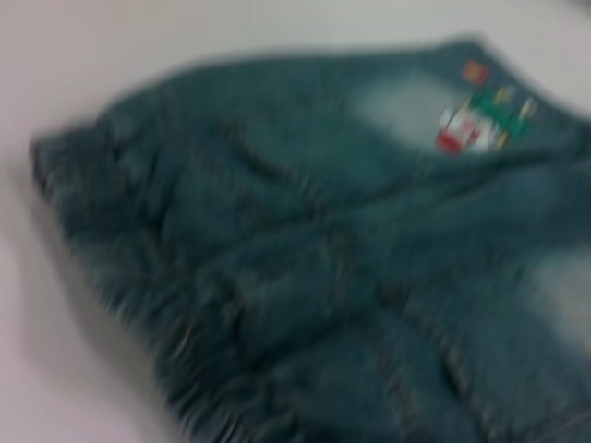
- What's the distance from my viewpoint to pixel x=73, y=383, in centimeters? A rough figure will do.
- 26 cm
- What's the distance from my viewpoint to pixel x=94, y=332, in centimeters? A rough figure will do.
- 28 cm
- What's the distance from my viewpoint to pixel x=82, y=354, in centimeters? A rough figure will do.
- 27 cm
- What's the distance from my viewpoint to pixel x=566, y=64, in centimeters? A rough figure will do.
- 62 cm
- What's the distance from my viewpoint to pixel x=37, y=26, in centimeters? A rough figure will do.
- 39 cm
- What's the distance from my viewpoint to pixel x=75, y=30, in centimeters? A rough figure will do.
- 39 cm
